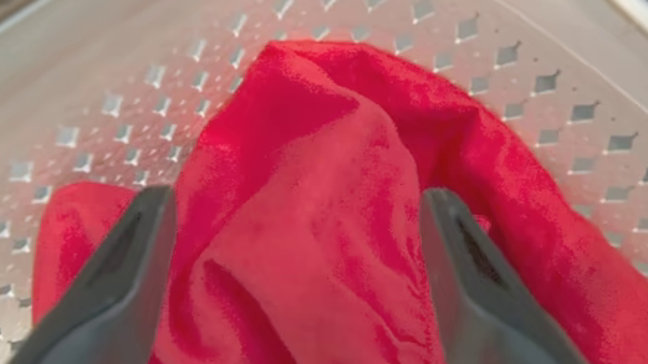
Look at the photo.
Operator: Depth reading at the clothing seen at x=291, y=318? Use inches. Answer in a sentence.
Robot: It's 5.0 inches away.
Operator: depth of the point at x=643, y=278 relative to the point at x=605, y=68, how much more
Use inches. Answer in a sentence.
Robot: Depth difference is 1.3 inches.
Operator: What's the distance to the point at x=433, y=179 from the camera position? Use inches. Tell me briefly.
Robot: Maybe 7.2 inches.
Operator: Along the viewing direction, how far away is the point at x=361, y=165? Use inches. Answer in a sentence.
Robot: It's 5.7 inches away.
